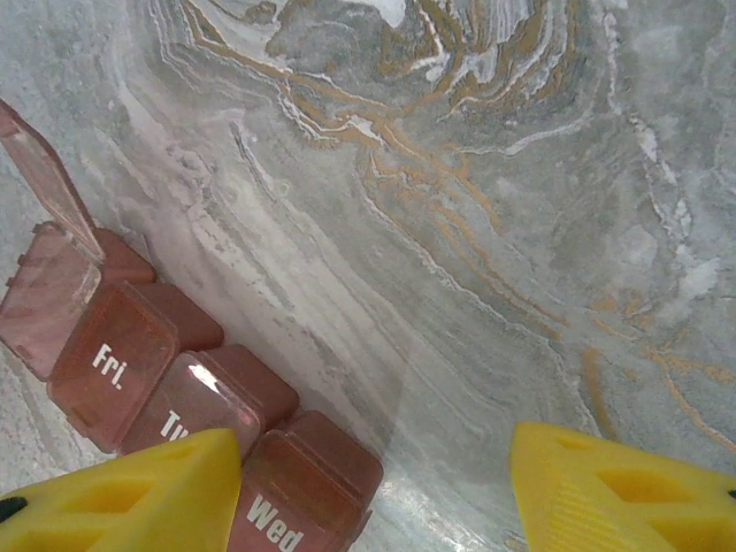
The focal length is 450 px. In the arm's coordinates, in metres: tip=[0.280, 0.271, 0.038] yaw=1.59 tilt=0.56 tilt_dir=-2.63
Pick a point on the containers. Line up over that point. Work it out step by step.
Containers: at (173, 380)
Going straight down, the gripper lands at: (399, 418)
Error right in the image ≈ -0.050 m
Error up in the image ≈ 0.012 m
Image right, in the arm's axes = (cos(yaw), sin(yaw)) = (cos(1.59), sin(1.59)) = (-0.019, 1.000)
Image up, in the arm's axes = (-sin(yaw), cos(yaw)) = (-1.000, -0.019)
Move = error right * image right + error up * image up = -0.050 * (-0.019, 1.000) + 0.012 * (-1.000, -0.019) = (-0.011, -0.050) m
Goal = tip + move = (0.280, 0.271) + (-0.011, -0.050) = (0.269, 0.221) m
Distance to move = sqrt((-0.011)^2 + (-0.050)^2) = 0.051 m
Lined up before the move (within 0.02 m)? 0.051 >= 0.02, so no
